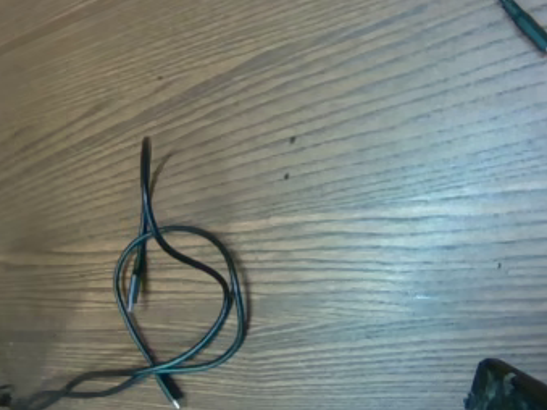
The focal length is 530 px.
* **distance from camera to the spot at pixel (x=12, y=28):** 49.7cm
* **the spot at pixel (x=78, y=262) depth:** 44.4cm
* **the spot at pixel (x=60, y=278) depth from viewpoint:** 45.2cm
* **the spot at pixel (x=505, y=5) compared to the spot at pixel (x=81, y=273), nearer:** The spot at pixel (x=505, y=5)
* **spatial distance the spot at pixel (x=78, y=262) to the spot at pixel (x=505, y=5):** 37.0cm
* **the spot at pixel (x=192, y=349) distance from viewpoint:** 38.8cm
